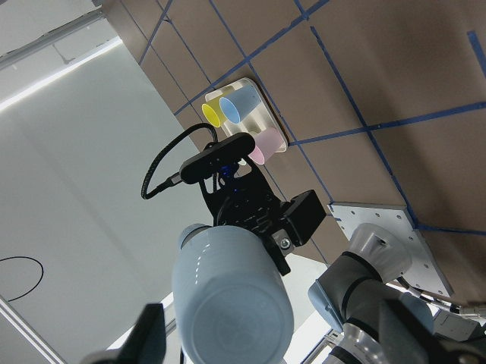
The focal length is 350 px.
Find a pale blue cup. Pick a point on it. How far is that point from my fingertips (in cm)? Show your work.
Where the fingertips would meet: pixel (270, 309), depth ≈ 16.0 cm
Pale blue cup: pixel (238, 102), depth ≈ 85.6 cm
Forward = object depth - fingertip depth = 85.6 - 16.0 = 69.6 cm
Right of the fingertips ≈ -2.6 cm
Down from the fingertips ≈ -25.0 cm
Distance = √(forward² + right² + down²) = √(69.6² + (-2.6)² + (-25.0)²) = 74.0 cm
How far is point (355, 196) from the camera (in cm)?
85.8
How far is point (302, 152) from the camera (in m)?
0.912
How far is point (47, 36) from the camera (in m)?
1.331
